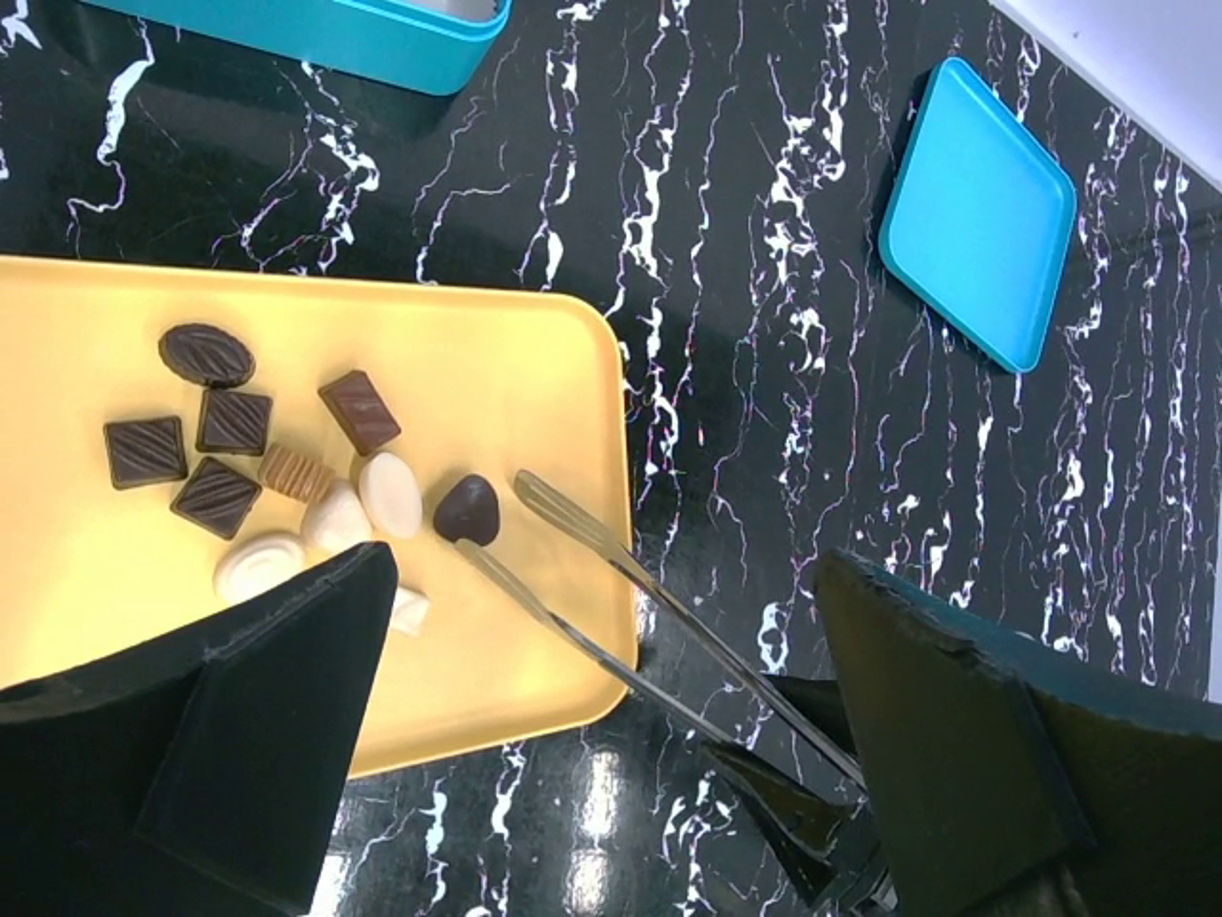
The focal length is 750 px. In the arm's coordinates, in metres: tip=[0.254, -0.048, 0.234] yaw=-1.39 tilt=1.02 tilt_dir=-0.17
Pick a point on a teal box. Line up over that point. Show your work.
Teal box: at (396, 42)
Spot straight below the gripper: (372, 532)
Gap right in the picture ≈ -0.005 m, after correcting for the viewing angle (in raw pixels, the point is right of the landing spot)
Gap up in the picture ≈ 0.215 m
Picture right, in the arm's axes = (cos(yaw), sin(yaw)) = (cos(-1.39), sin(-1.39)) = (0.180, -0.984)
Picture up, in the arm's axes = (-sin(yaw), cos(yaw)) = (0.984, 0.180)
Move = gap right * picture right + gap up * picture up = -0.005 * (0.180, -0.984) + 0.215 * (0.984, 0.180) = (0.211, 0.044) m
Goal = tip + move = (0.254, -0.048) + (0.211, 0.044) = (0.465, -0.004) m
Distance to move = sqrt(0.211^2 + 0.044^2) = 0.216 m
Already lined up (within 0.02 m)? 0.216 >= 0.02, so no
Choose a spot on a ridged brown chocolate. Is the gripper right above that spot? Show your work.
Ridged brown chocolate: at (205, 354)
Spot straight below the gripper: (372, 532)
Gap right in the picture ≈ -0.072 m
Gap up in the picture ≈ 0.072 m
Picture right, in the arm's axes = (cos(yaw), sin(yaw)) = (cos(-1.39), sin(-1.39)) = (0.180, -0.984)
Picture up, in the arm's axes = (-sin(yaw), cos(yaw)) = (0.984, 0.180)
Move = gap right * picture right + gap up * picture up = -0.072 * (0.180, -0.984) + 0.072 * (0.984, 0.180) = (0.058, 0.084) m
Goal = tip + move = (0.254, -0.048) + (0.058, 0.084) = (0.312, 0.036) m
Distance to move = sqrt(0.058^2 + 0.084^2) = 0.102 m
Lined up (within 0.02 m)? 0.102 >= 0.02, so no
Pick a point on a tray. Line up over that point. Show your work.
Tray: at (499, 383)
Spot straight below the gripper: (372, 532)
Gap right in the picture ≈ 0.058 m
Gap up in the picture ≈ 0.075 m
Picture right, in the arm's axes = (cos(yaw), sin(yaw)) = (cos(-1.39), sin(-1.39)) = (0.180, -0.984)
Picture up, in the arm's axes = (-sin(yaw), cos(yaw)) = (0.984, 0.180)
Move = gap right * picture right + gap up * picture up = 0.058 * (0.180, -0.984) + 0.075 * (0.984, 0.180) = (0.084, -0.044) m
Goal = tip + move = (0.254, -0.048) + (0.084, -0.044) = (0.338, -0.092) m
Distance to move = sqrt(0.084^2 + (-0.044)^2) = 0.095 m
Already lined up (within 0.02 m)? 0.095 >= 0.02, so no
